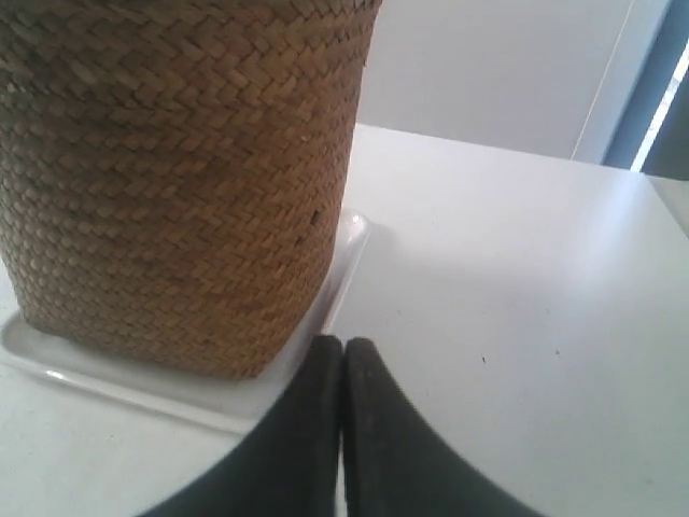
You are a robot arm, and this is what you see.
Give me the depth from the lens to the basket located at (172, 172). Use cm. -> 23.2cm
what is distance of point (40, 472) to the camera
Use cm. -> 26.7cm
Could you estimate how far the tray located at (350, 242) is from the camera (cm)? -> 47.3cm
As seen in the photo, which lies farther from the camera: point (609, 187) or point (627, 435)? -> point (609, 187)
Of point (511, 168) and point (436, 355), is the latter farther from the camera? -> nope
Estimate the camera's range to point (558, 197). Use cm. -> 60.5cm
